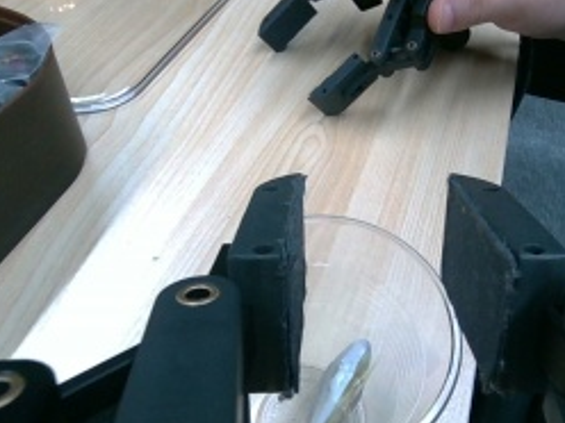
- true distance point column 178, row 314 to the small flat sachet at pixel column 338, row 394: 5.7 inches.
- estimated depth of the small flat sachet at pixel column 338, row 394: 7.8 inches.
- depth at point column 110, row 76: 13.0 inches.
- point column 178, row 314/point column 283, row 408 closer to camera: Point column 178, row 314.
